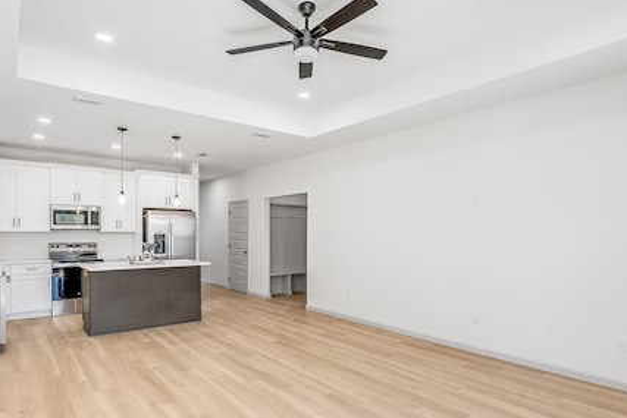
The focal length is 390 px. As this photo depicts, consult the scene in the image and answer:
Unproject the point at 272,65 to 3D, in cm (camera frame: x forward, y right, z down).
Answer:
(406, -43, -144)

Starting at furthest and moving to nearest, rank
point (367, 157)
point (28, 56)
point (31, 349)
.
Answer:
1. point (367, 157)
2. point (31, 349)
3. point (28, 56)

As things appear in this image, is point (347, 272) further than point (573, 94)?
Yes

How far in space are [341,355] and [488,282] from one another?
1861 millimetres

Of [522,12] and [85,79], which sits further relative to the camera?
[85,79]

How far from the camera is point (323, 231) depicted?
6644 mm

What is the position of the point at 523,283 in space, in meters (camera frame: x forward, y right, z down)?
(4.19, 2.21, 0.81)

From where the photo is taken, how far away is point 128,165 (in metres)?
7.62

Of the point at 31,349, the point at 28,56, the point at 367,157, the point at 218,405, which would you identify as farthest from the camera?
the point at 367,157

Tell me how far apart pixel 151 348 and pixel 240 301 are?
318cm

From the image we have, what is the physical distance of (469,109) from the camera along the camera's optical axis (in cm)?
463

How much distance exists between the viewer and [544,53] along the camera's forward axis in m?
3.49

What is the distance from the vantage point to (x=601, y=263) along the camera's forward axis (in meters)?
3.70

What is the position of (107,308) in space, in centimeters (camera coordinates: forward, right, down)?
(495, -274, 134)

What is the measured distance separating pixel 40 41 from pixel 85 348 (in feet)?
10.6

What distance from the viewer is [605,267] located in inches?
145

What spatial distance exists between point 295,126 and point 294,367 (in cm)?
331

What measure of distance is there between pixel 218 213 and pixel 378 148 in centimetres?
523

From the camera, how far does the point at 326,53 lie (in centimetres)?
387

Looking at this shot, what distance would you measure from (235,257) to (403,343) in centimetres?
499

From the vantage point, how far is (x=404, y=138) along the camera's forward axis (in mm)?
5461

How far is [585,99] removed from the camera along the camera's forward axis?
3.90 m

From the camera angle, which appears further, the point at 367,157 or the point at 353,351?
the point at 367,157
